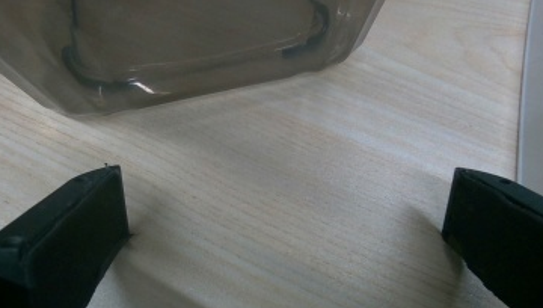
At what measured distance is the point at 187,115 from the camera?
4.52 inches

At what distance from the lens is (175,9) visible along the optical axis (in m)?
0.135

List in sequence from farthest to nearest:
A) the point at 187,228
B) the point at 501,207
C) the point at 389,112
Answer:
the point at 389,112 > the point at 187,228 > the point at 501,207

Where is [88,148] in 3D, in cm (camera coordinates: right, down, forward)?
(-6.2, -0.2, 10.7)

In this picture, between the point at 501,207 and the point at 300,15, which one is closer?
the point at 501,207

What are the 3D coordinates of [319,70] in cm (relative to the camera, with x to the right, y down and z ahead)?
(1.8, -3.2, 12.7)

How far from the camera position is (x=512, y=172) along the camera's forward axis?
4.33 inches

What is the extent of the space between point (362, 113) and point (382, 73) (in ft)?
0.070

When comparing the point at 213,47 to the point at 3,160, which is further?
the point at 213,47

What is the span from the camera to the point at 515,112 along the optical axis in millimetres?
121

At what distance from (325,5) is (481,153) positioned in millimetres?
84

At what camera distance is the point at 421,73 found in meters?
0.128

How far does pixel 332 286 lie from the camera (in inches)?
3.59

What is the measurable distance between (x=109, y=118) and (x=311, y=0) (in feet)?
0.314

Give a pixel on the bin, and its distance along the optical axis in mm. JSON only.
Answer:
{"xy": [199, 43], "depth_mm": 129}

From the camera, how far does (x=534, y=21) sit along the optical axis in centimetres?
14.1

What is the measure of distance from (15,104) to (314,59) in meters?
0.111

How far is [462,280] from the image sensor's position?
0.094m
